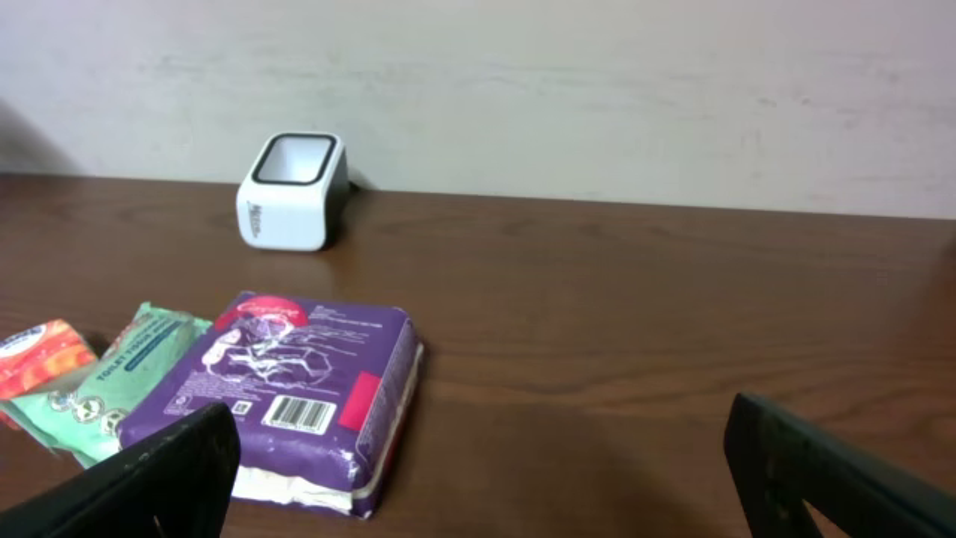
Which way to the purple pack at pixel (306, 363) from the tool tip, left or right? left
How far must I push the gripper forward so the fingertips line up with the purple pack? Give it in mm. 144 mm
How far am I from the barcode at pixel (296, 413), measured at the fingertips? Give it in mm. 168 mm
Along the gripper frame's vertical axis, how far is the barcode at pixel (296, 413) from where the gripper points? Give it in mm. down by 91 mm
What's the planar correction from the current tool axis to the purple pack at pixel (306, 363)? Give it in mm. left by 91 mm, down by 85 mm
